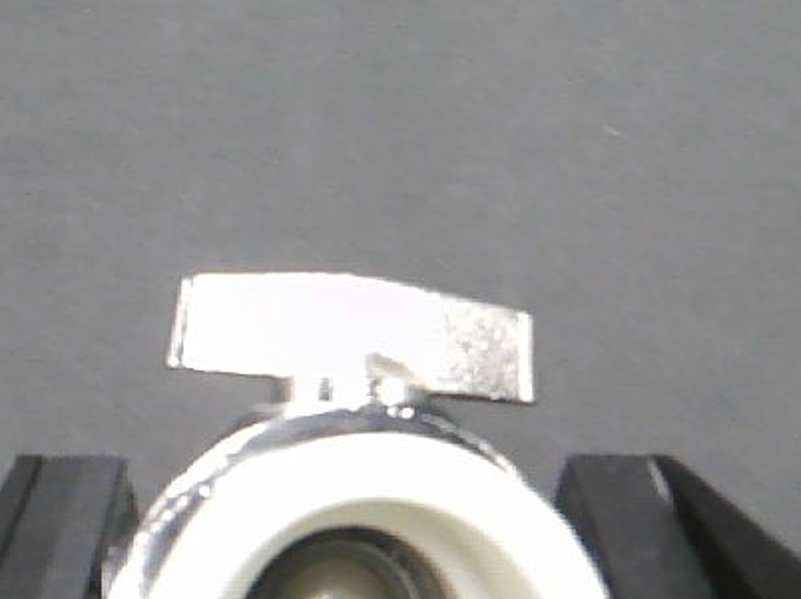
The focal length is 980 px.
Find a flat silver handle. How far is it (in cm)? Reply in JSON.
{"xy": [351, 335], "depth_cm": 13.5}
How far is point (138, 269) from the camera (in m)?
0.49
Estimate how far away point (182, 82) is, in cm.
58.1
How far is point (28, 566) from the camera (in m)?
0.09
